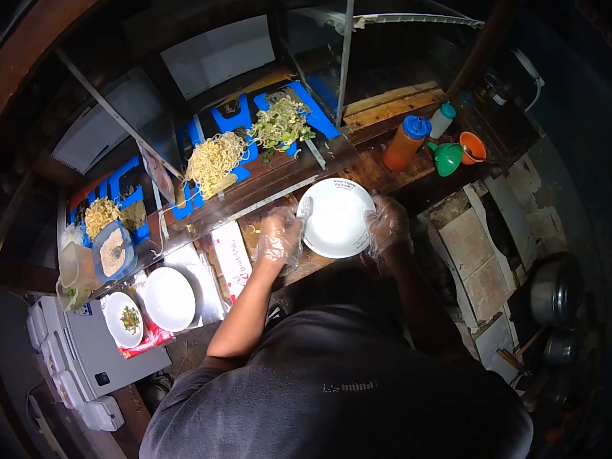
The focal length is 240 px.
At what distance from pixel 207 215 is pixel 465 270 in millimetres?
980

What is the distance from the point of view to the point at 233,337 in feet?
1.182

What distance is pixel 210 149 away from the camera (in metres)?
0.429

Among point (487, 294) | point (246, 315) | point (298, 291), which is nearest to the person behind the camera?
point (246, 315)

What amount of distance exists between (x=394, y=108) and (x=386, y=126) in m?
0.055

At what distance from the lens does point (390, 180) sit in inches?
23.80

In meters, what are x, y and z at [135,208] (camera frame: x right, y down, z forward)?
(-0.416, -0.049, 0.464)

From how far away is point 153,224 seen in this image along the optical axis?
17.76 inches

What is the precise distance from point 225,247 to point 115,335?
0.480 metres

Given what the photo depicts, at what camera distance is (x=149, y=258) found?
43.2cm

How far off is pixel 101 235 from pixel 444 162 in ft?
3.069

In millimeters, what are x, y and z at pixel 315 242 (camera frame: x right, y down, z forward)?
(19, 25, 473)

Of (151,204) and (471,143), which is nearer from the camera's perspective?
(151,204)

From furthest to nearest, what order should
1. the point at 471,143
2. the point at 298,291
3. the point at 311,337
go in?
the point at 298,291
the point at 471,143
the point at 311,337

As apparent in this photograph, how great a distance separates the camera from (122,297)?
0.511 metres

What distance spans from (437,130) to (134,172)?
88.9 centimetres

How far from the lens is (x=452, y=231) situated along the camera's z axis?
2.868ft

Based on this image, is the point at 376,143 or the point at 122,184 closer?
the point at 122,184

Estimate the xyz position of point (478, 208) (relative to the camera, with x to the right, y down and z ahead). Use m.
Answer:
(0.815, -0.095, 0.895)

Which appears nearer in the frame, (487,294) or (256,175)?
(256,175)

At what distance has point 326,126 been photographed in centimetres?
49.9

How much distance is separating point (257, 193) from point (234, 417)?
1.299 ft

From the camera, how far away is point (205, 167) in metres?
0.440
